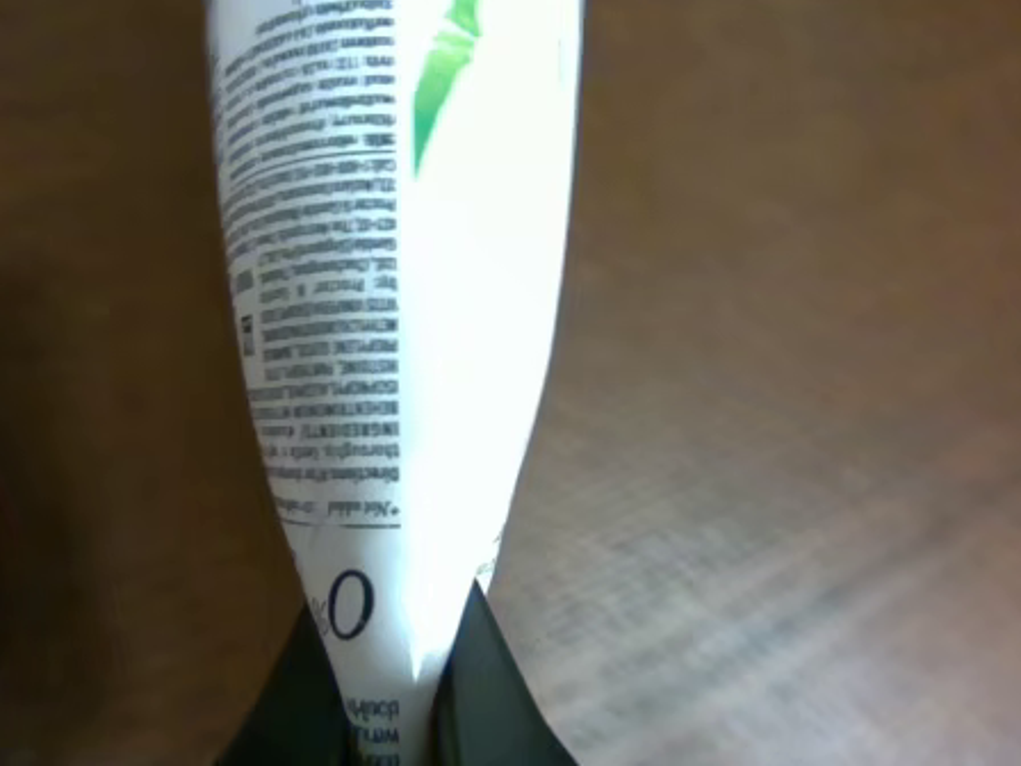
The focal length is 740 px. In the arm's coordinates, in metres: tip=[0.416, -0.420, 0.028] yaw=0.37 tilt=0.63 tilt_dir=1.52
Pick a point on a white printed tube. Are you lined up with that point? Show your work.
White printed tube: at (393, 49)
Spot straight below the gripper: (344, 576)
Gap right in the image ~ -0.010 m, ignoring height (the point only appears right of the landing spot because of the viewpoint)
Gap up in the image ~ 0.061 m
Image right, in the arm's axes = (cos(yaw), sin(yaw)) = (cos(0.37), sin(0.37)) = (0.932, 0.362)
Image up, in the arm's axes = (-sin(yaw), cos(yaw)) = (-0.362, 0.932)
Move = gap right * image right + gap up * image up = -0.010 * (0.932, 0.362) + 0.061 * (-0.362, 0.932) = (-0.031, 0.053) m
New position = tip + move = (0.416, -0.420) + (-0.031, 0.053) = (0.385, -0.367) m
Length of the move = sqrt((-0.031)**2 + 0.053**2) = 0.061 m
Lined up (within 0.02 m)? 0.061 >= 0.02, so no
